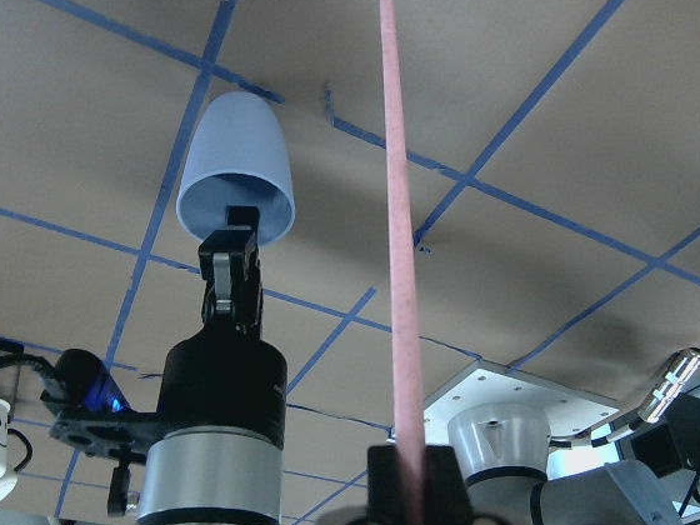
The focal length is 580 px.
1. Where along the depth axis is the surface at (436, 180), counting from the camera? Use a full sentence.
The distance from the camera to the surface at (436, 180) is 52.7 cm.
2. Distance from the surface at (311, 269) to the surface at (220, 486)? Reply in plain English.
Straight-line distance, the surface at (220, 486) to the surface at (311, 269): 34.1 cm.
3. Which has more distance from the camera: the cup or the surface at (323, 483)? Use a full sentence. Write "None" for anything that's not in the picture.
Seen from the camera, of the surface at (323, 483) and the cup the further one is the surface at (323, 483).
